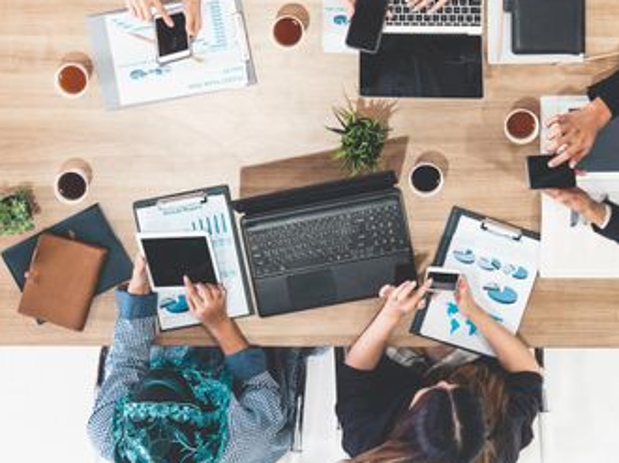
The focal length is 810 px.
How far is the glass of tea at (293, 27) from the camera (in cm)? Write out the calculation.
Edges: (291, 2), (290, 47)
True span ~ 10.2 cm
Span in pixels = sqrt((291 - 290)**2 + (47 - 2)**2) = 45 px
Distance from the camera = focal length * true span / span in pixels = 810 * 10.2 / 45 = 183.6 cm
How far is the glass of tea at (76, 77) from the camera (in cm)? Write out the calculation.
Edges: (73, 52), (73, 97)
True span ~ 10.4 cm
Span in pixels = 97 - 52 = 45 px
Distance from the camera = focal length * true span / span in pixels = 810 * 10.4 / 45 = 187.2 cm
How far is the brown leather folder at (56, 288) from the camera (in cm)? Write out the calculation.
Edges: (73, 239), (49, 324)
True span ~ 20.6 cm
Span in pixels = sqrt((73 - 49)**2 + (324 - 239)**2) = 88 px
Distance from the camera = focal length * true span / span in pixels = 810 * 20.6 / 88 = 189.6 cm
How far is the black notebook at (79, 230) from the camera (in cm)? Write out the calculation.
Edges: (18, 289), (119, 238)
True span ~ 26.9 cm
Span in pixels = sqrt((119 - 18)**2 + (289 - 238)**2) = 113 px
Distance from the camera = focal length * true span / span in pixels = 810 * 26.9 / 113 = 192.8 cm
